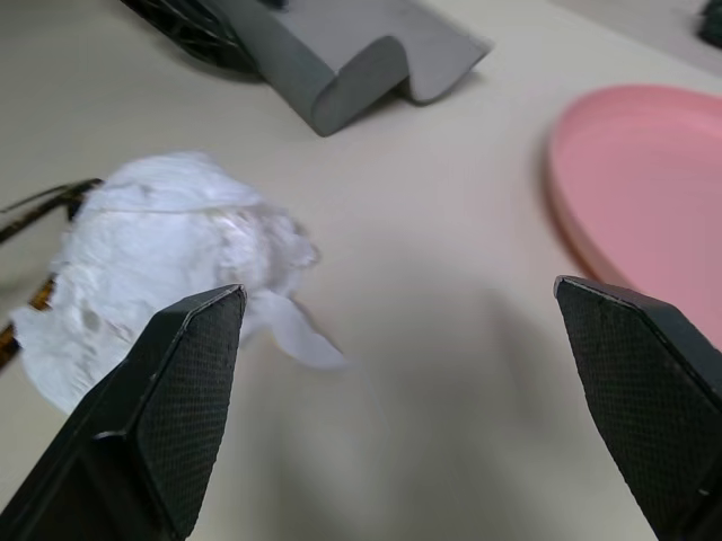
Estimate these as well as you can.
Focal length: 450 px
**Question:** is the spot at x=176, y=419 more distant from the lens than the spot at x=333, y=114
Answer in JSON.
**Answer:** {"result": false}

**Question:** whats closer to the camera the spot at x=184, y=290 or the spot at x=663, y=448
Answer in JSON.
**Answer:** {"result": "spot at x=663, y=448"}

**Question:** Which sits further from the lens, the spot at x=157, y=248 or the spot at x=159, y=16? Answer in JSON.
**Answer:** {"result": "spot at x=159, y=16"}

